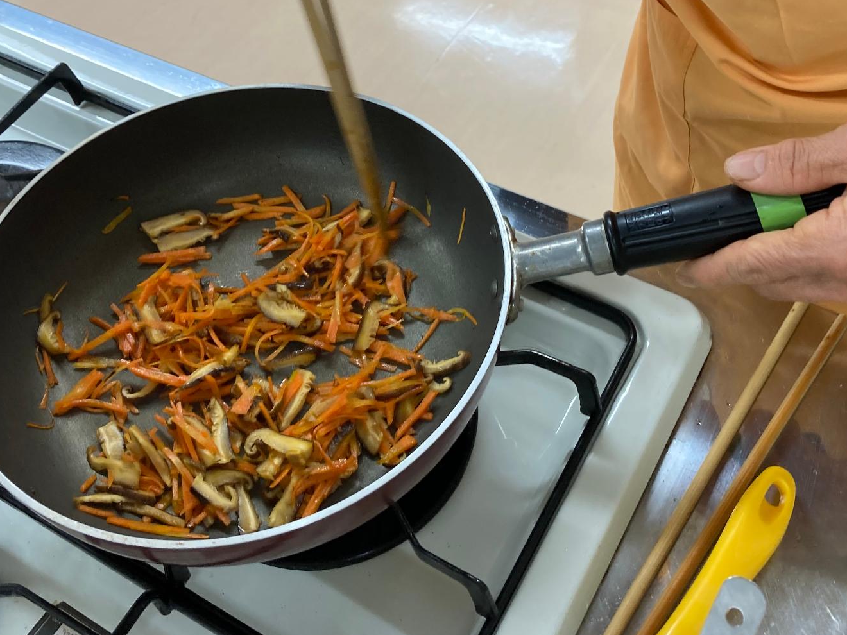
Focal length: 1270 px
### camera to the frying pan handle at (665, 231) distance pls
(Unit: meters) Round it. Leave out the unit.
0.52

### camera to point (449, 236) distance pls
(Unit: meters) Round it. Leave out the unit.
0.64

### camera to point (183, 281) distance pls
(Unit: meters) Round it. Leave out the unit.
0.64

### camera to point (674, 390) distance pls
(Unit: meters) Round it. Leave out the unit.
0.57

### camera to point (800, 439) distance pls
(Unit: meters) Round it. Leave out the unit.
0.56

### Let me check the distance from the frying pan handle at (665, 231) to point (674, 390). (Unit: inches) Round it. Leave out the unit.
4

